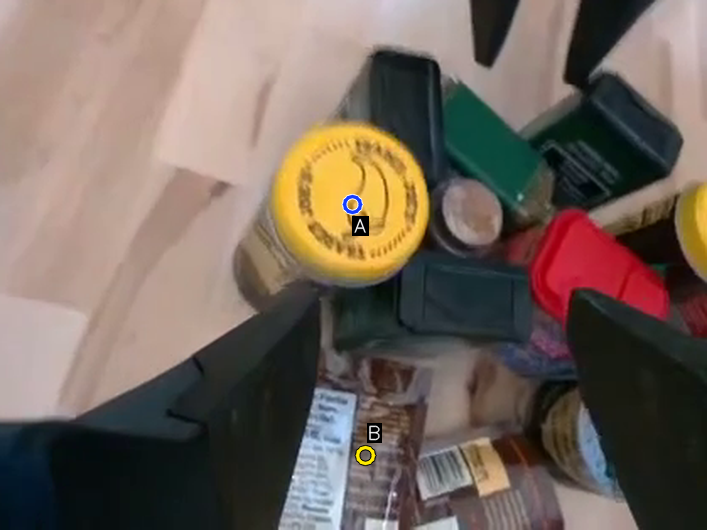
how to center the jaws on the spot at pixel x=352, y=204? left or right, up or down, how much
Translate 2.4 cm left and 0.3 cm up.

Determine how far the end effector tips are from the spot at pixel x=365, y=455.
15.4 cm away.

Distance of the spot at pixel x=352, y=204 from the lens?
16.4 cm, roughly.

